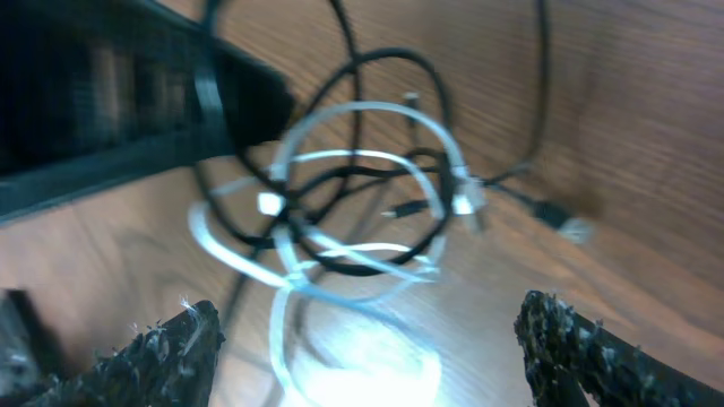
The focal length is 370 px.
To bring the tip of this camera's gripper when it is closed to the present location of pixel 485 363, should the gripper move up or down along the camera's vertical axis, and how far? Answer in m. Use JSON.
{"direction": "down", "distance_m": 0.077}

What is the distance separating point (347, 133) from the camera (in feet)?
1.13

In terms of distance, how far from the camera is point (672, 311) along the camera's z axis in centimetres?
21.7

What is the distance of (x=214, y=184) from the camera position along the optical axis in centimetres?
40.5

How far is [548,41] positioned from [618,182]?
122 millimetres

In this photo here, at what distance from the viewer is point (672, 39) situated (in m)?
0.25

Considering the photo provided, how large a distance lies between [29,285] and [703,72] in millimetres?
777

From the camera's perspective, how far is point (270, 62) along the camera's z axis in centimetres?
40.9

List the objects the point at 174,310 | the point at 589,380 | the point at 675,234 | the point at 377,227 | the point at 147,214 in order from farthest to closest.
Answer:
1. the point at 147,214
2. the point at 174,310
3. the point at 377,227
4. the point at 675,234
5. the point at 589,380

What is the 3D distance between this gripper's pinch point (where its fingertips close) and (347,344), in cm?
22.0

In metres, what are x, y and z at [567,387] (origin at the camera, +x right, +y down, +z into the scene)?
(0.042, 0.038, 0.074)

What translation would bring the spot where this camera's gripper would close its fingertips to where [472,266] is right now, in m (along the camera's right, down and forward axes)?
(0.084, 0.013, 0.177)

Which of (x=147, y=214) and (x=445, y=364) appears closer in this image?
(x=445, y=364)

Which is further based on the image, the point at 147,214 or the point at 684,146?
the point at 147,214

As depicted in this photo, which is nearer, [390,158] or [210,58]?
[210,58]

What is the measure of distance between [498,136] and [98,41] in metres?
0.27

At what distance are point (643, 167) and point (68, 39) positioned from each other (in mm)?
297

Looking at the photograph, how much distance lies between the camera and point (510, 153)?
0.909 ft

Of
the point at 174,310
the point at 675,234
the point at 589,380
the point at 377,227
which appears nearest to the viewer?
the point at 589,380

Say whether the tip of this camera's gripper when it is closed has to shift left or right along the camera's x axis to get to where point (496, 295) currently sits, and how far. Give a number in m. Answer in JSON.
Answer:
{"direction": "right", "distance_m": 0.098}

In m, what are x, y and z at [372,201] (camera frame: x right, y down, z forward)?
(0.012, 0.000, 0.318)

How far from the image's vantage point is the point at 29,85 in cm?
7.5

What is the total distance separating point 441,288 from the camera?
27.7 cm

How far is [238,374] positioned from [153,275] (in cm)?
16.4

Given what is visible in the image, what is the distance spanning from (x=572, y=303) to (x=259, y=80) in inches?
9.55

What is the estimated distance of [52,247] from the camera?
0.52m

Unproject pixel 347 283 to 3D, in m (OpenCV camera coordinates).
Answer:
(-0.009, 0.069, 0.311)
